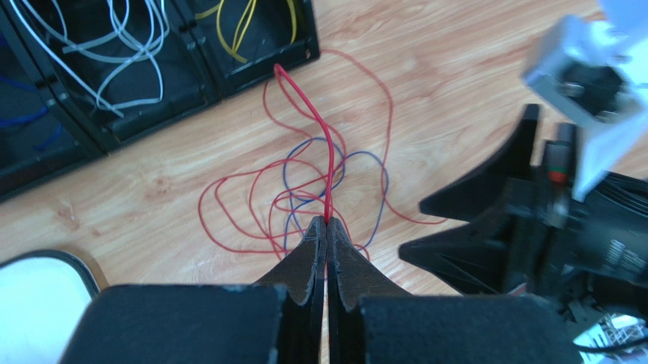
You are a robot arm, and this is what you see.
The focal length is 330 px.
Query: Okay, pixel (472, 291) versus pixel (233, 275): which one's closer to the camera?
Result: Pixel (472, 291).
Query: Distance from camera: which is greater, pixel (58, 85) or pixel (355, 257)?
Result: Pixel (58, 85).
Query: What's the distance to pixel (46, 264) from the camera position? Use centimetres. Round it.
Result: About 30 cm.
Query: Is pixel (305, 162) more in the foreground than pixel (379, 343)?
Result: No.
Query: Could you work out the distance between pixel (472, 291) and pixel (355, 257)? Use centimetres. Round it.
Result: About 16 cm.
